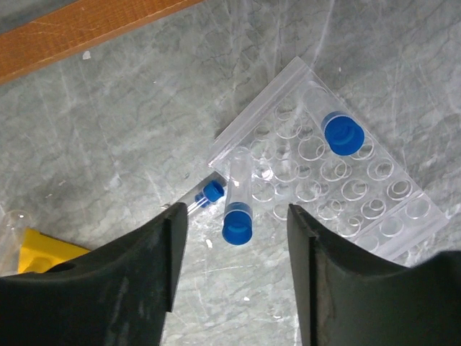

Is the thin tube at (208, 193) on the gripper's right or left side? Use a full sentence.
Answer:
Relative to the end effector, the thin tube at (208, 193) falls on the left.
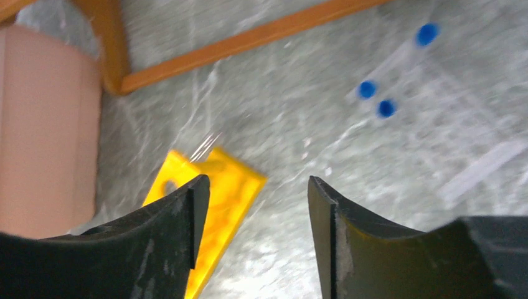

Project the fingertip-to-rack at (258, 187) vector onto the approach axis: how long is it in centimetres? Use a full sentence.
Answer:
The remaining forward travel before the fingers are even with the rack at (258, 187) is 8.7 centimeters.
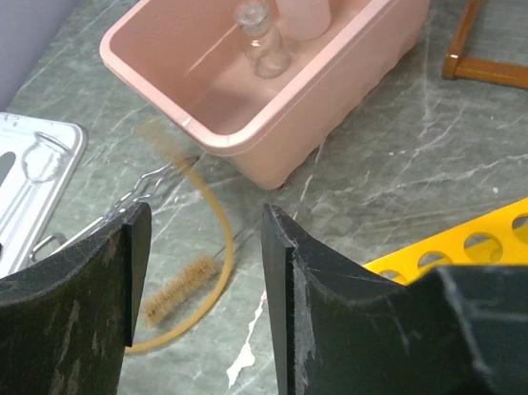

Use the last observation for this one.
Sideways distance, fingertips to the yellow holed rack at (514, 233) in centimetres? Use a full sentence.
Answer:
The left-right offset of the yellow holed rack at (514, 233) with respect to the end effector is 19.5 centimeters right.
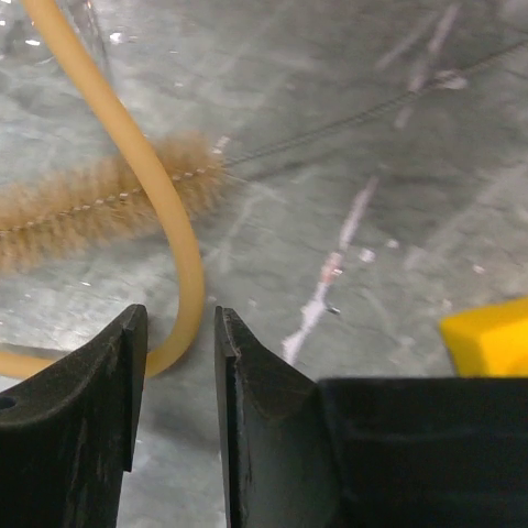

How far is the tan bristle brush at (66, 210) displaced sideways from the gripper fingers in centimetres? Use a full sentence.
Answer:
The lateral offset of the tan bristle brush at (66, 210) from the gripper fingertips is 3.7 centimeters left.
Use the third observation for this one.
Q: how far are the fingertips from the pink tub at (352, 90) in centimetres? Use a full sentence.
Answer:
Distance from the claw tips to the pink tub at (352, 90) is estimated at 29.8 centimeters.
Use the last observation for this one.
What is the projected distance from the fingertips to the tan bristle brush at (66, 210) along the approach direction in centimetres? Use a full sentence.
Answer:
Projected onto the approach axis, the distance from the fingertips to the tan bristle brush at (66, 210) comes to 3.0 centimeters.
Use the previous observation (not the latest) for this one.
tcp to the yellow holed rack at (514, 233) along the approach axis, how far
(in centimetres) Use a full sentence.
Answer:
Along where the gripper points, the separation between its tips and the yellow holed rack at (514, 233) is 5.5 centimeters.
